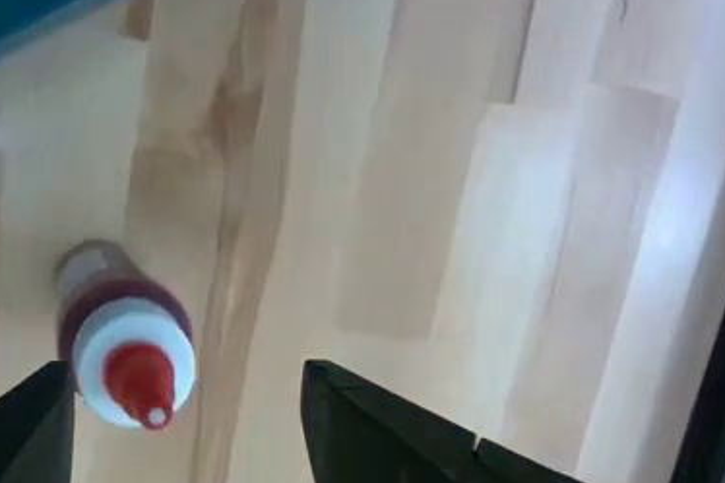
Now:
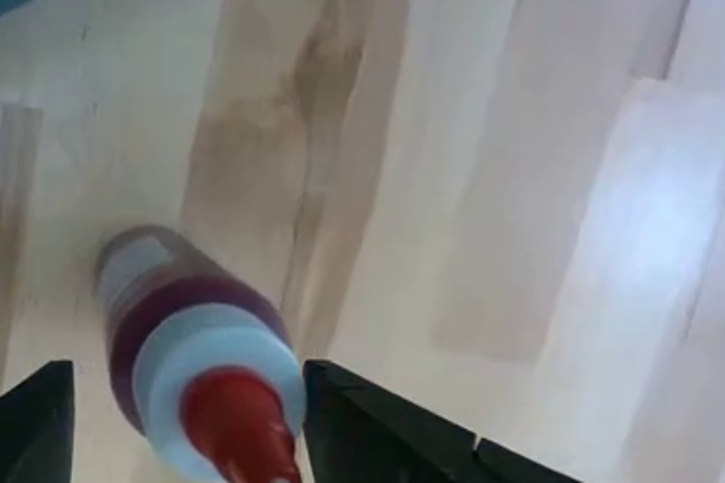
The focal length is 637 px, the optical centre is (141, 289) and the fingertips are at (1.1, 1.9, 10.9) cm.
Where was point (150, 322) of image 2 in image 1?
[85, 315]
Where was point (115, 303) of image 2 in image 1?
[64, 302]
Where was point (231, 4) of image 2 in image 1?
[154, 57]
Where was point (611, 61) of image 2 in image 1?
[468, 89]
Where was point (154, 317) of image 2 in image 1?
[88, 310]
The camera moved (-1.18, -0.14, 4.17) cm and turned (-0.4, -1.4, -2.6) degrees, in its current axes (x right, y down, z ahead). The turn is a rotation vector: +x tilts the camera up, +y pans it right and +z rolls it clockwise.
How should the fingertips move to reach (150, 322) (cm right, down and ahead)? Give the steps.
Same point in image 1: (85, 315)
Lens distortion: small
With the camera's turn undone = (85, 315) rotated by (0.4, 1.4, 2.6) degrees = (100, 308)
Disparity in x = 100 - 150 = -50 px
Pixels from centre = 100 - 141 = -41 px
Depth = (focal length * move right - pixels from centre * move ahead) / disparity = (637 * (-1.18) - (-41) * 4.17) / (-50) = (-751.66 - (-170.97)) / (-50) = -580.69 / (-50) = 11.6 cm
Right of the camera = (x - centre x) * depth / focal length = (150 - 141) * 11.6 / 637 = 0.2 cm
Down from the camera = (y - centre y) * depth / focal length = (322 - 289) * 11.6 / 637 = 0.6 cm
Offset = (right, down, depth) - fingertips = (0.2, 0.6, 11.6) - (1.1, 1.9, 10.9) = (-0.9, -1.3, 0.7) cm
Between the fingers? maybe
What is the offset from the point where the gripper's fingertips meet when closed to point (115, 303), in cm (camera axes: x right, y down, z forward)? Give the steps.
Same point in image 1: (64, 302)
Lens distortion: small
With the camera's turn undone = (64, 302) rotated by (0.4, 1.4, 2.6) degrees = (79, 294)
Disparity in x = 79 - 115 = -36 px
Pixels from centre = 79 - 141 = -62 px
Depth = (focal length * move right - pixels from centre * move ahead) / disparity = (637 * (-1.18) - (-62) * 4.17) / (-36) = (-751.66 - (-258.54)) / (-36) = -493.12 / (-36) = 13.7 cm
Right of the camera = (x - centre x) * depth / focal length = (115 - 141) * 13.7 / 637 = -0.6 cm
Down from the camera = (y - centre y) * depth / focal length = (303 - 289) * 13.7 / 637 = 0.3 cm
Offset = (right, down, depth) - fingertips = (-0.6, 0.3, 13.7) - (1.1, 1.9, 10.9) = (-1.7, -1.6, 2.8) cm
Between the fingers? no
